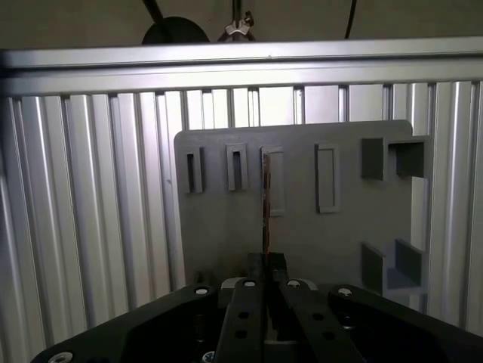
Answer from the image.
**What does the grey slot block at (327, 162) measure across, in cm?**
2.0 cm

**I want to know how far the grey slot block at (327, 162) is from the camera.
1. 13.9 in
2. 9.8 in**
2.

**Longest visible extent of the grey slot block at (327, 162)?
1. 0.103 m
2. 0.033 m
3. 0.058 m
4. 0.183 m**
3.

